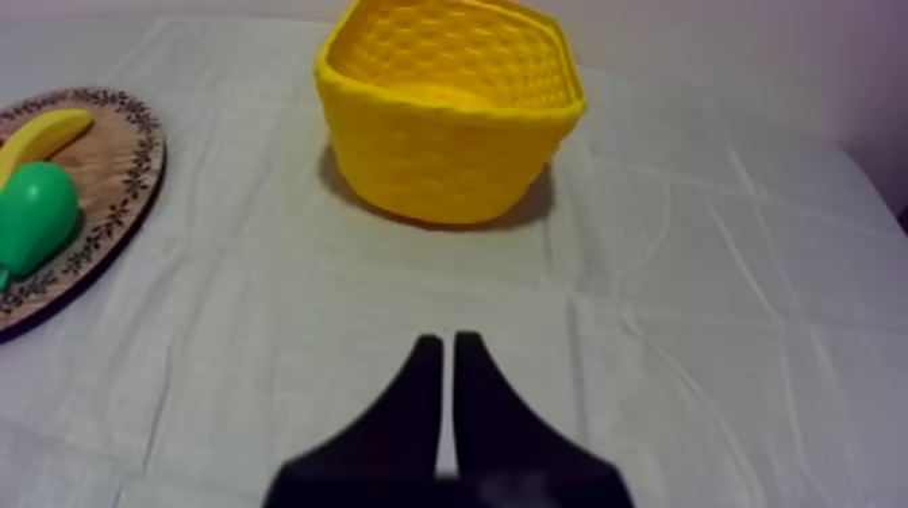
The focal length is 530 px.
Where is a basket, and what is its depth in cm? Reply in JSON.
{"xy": [453, 114], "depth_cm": 29.4}
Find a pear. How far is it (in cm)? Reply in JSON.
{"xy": [33, 216], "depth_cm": 25.6}
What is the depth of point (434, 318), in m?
0.32
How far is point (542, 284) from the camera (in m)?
0.36
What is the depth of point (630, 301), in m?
0.36
